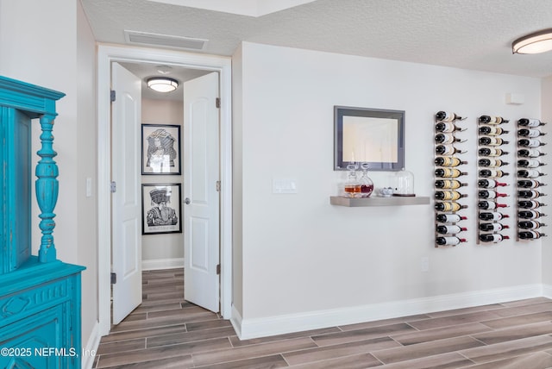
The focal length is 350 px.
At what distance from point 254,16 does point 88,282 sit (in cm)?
208

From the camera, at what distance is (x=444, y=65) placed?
3.25 meters

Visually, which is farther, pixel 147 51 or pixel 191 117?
pixel 191 117

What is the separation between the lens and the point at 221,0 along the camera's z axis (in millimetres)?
2201

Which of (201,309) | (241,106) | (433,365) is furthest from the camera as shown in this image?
(201,309)

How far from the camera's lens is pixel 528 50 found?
268cm

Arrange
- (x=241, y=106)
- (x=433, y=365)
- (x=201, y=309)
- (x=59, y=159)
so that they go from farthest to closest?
(x=201, y=309)
(x=241, y=106)
(x=433, y=365)
(x=59, y=159)

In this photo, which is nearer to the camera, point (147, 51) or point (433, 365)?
point (433, 365)

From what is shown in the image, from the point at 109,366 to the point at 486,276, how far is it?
339cm

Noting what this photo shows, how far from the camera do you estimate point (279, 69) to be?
9.18 feet

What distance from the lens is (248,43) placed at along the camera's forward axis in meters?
2.70

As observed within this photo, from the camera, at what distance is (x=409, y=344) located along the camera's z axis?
2.60 m

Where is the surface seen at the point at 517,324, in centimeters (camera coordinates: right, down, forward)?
(205, 119, 297)

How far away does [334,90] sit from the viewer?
116 inches

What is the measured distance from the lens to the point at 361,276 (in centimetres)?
302

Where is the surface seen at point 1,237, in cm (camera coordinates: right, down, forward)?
(-106, 20, 135)

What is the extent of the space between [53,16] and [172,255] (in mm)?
3469

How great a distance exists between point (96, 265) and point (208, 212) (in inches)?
39.7

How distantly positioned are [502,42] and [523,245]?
2.12 metres

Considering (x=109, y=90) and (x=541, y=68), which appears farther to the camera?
(x=541, y=68)

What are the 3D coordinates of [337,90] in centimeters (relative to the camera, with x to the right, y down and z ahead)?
(52, -80, 295)

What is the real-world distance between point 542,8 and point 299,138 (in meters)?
1.77

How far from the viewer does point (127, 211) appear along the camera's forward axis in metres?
3.05
